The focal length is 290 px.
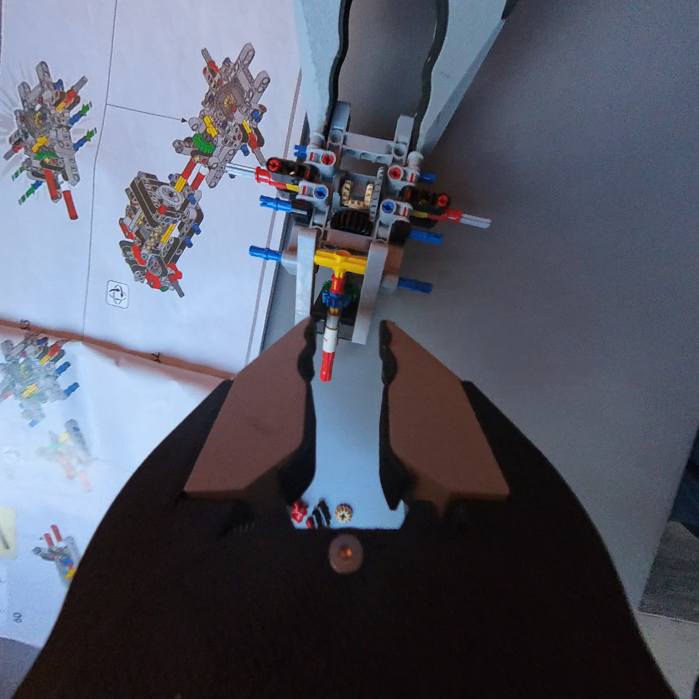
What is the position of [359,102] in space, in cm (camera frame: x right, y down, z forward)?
(0.6, -14.8, 17.5)

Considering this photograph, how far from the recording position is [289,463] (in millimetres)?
69

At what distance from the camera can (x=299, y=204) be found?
0.14 meters

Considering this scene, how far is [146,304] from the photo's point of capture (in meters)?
0.20

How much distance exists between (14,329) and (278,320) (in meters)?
0.18

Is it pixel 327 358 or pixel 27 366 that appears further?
pixel 27 366

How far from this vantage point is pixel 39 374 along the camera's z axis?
19.9 cm

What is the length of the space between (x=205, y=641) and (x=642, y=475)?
0.27 meters

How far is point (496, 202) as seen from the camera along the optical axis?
0.18 metres

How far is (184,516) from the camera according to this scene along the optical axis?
0.193 feet

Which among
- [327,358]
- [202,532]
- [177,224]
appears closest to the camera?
[202,532]

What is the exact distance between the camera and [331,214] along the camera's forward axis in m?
0.15

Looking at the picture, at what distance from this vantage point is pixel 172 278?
0.19 m

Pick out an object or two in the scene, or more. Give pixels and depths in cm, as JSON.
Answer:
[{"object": "open instruction booklet", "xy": [151, 264], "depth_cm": 19.2}, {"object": "grey table", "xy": [567, 264], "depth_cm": 18.0}, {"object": "grey brick assembly", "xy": [351, 211], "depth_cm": 14.4}]

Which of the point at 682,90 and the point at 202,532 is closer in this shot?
the point at 202,532

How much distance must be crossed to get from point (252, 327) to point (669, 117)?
0.895ft

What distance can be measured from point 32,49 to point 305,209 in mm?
215

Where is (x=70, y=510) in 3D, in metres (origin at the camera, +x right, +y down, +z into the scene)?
(-0.209, 0.120, 0.219)
